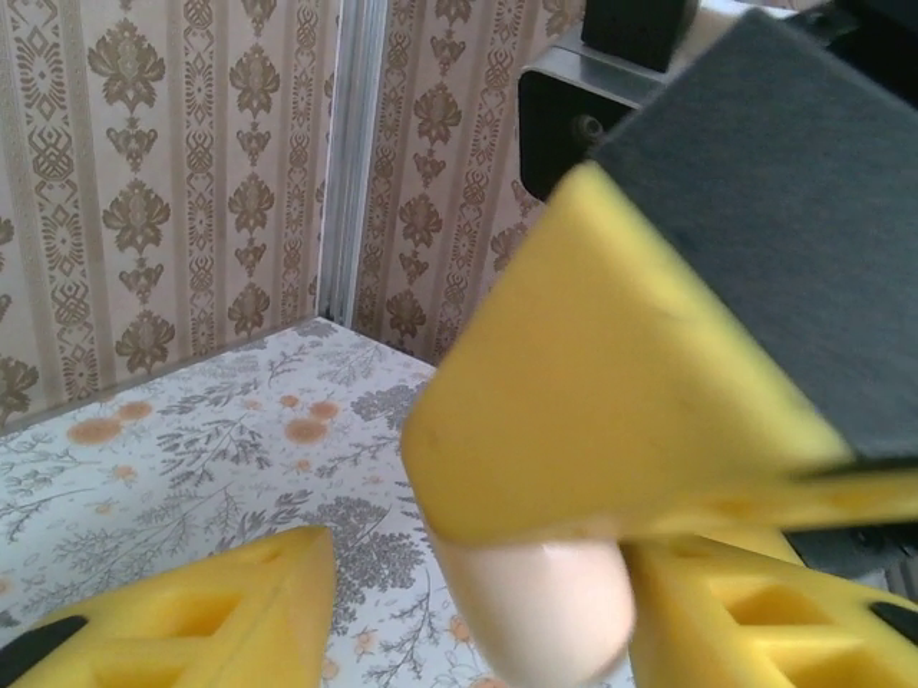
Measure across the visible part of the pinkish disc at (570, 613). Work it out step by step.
True size ≈ 2.3 cm
Edges: (460, 611), (634, 615)
Size in the image = √((634 - 460)² + (615 - 611)²) = 174 px
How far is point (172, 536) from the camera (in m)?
0.407
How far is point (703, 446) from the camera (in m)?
0.046
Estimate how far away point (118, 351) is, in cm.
57.5
